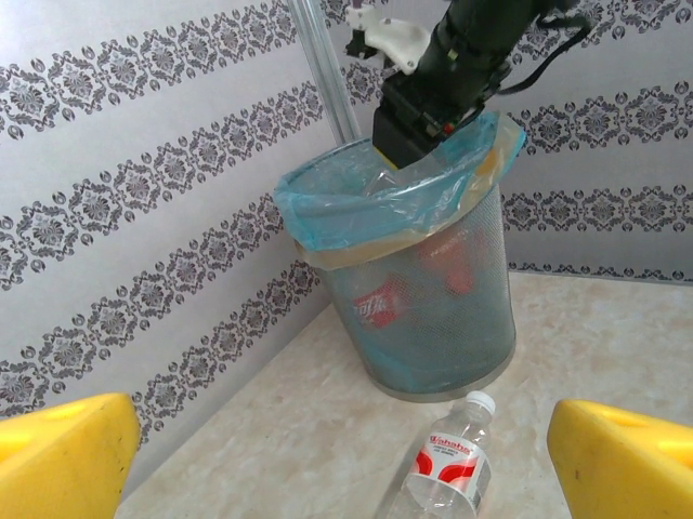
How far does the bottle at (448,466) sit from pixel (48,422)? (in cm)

36.4 centimetres

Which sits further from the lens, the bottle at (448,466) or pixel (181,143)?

Pixel (181,143)

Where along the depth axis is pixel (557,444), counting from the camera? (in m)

0.091 metres

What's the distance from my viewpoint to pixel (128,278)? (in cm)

55.5 centimetres

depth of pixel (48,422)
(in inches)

3.0 inches

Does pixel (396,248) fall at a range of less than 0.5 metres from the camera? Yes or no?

Yes

